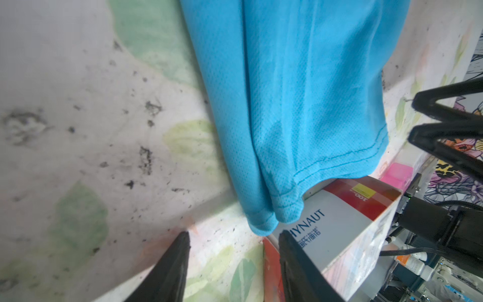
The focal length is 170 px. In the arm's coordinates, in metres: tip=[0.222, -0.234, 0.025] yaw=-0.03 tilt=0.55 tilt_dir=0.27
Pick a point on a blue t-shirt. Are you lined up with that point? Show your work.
Blue t-shirt: at (287, 91)
Going straight down, the gripper lands at: (220, 223)
Error right in the image ≈ 0.038 m
Error up in the image ≈ 0.075 m
Image right, in the arm's axes = (cos(yaw), sin(yaw)) = (cos(-0.03), sin(-0.03)) = (1.000, -0.030)
Image up, in the arm's axes = (-sin(yaw), cos(yaw)) = (0.030, 1.000)
Move = error right · image right + error up · image up = 0.038 · (1.000, -0.030) + 0.075 · (0.030, 1.000) = (0.040, 0.074) m
Target = tip + move = (0.222, -0.234) + (0.040, 0.074) = (0.262, -0.160) m
Length of the move = √(0.040² + 0.074²) = 0.084 m
Lined up (within 0.02 m)? 0.084 ≥ 0.02, so no
